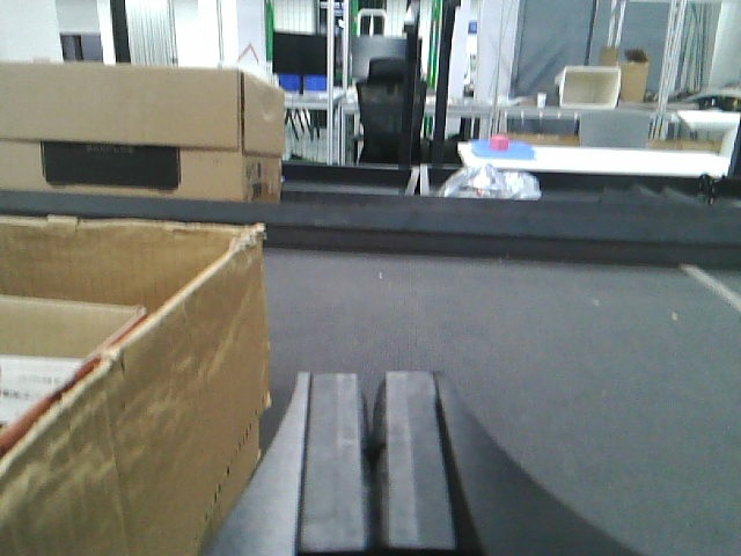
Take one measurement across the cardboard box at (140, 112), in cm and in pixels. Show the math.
Real size: about 21.0 cm
Edge pixels: (137, 193), (143, 66)
Size in the image = sqrt((143 - 137)^2 + (193 - 66)^2) = 127 px
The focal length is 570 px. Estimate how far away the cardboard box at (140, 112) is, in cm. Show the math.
Depth = focal length * real size / size in the image = 570 * 21.0 / 127 = 94.3 cm
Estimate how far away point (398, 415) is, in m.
0.096
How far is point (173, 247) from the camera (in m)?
0.427
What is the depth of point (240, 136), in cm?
95.8
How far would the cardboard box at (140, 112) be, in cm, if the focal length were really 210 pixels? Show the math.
Depth = focal length * real size / size in the image = 210 * 21.0 / 127 = 34.7 cm
